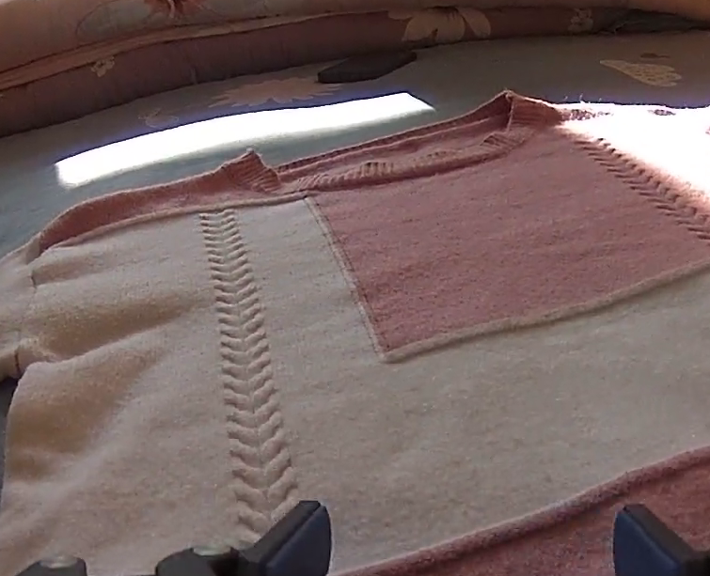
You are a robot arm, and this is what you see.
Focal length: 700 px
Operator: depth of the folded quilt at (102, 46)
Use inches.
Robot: 34.3 inches
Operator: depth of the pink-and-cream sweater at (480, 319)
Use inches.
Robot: 10.7 inches
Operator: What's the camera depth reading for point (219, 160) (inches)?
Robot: 21.0 inches
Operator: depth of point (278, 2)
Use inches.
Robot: 33.8 inches
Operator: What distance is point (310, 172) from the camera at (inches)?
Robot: 18.7 inches
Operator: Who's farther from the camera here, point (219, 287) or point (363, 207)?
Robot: point (363, 207)
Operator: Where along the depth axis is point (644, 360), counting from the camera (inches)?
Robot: 9.0 inches
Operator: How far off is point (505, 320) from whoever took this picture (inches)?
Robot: 10.4 inches
